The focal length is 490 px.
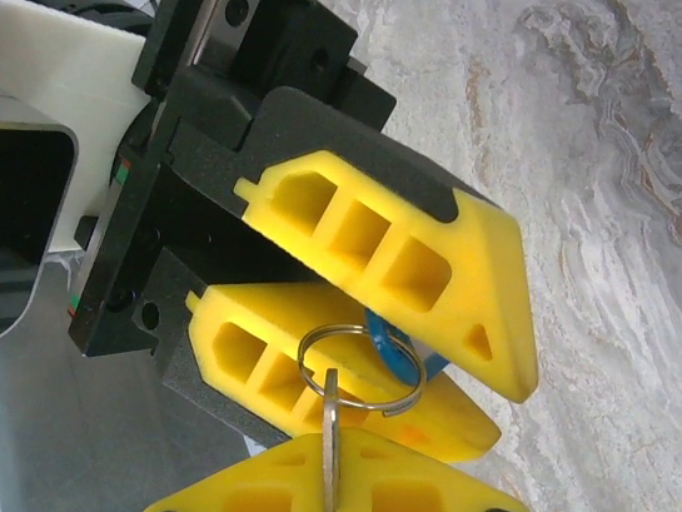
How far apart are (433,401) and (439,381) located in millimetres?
11

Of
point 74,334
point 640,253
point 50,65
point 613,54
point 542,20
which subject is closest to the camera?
point 50,65

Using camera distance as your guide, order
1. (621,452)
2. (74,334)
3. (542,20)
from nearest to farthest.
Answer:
(74,334), (621,452), (542,20)

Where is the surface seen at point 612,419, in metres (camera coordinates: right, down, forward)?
(0.186, 0.112, 0.335)

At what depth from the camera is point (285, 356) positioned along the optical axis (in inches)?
3.79

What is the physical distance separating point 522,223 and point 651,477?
19.4 cm

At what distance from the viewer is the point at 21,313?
0.09 meters

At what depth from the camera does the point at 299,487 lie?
0.226 feet

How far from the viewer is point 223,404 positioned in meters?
0.10

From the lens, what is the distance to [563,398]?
349mm

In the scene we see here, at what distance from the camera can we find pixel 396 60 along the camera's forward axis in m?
0.47

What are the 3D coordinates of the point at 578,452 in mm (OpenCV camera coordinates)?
(165, 136, 337)

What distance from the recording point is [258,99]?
0.09 m

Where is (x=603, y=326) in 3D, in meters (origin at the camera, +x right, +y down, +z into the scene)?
(0.187, 0.050, 0.350)

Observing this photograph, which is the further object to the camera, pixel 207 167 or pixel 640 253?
pixel 640 253

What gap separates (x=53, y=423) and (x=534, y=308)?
527mm

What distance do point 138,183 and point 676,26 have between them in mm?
438

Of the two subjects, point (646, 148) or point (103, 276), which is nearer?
point (103, 276)

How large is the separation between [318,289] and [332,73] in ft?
0.18

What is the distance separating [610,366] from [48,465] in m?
0.57

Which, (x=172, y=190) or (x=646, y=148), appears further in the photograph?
(x=646, y=148)

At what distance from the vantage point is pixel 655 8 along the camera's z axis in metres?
0.39

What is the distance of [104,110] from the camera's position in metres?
0.10
